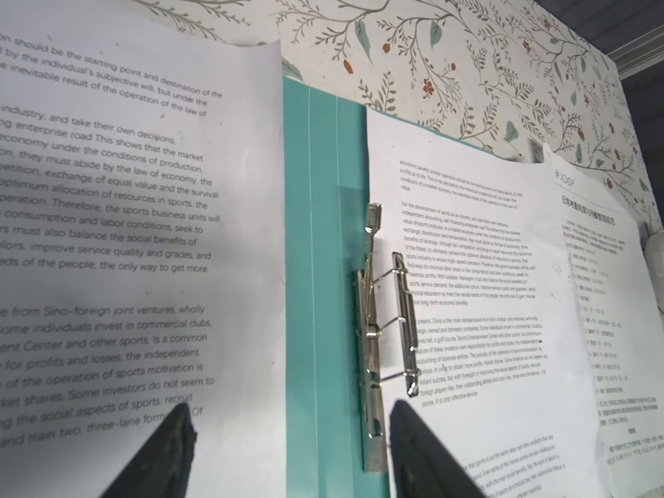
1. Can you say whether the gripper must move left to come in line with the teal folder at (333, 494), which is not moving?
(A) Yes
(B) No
(B) No
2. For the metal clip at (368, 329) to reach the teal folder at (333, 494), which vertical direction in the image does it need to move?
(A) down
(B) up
(A) down
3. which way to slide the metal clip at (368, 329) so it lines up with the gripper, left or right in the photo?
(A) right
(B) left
(B) left
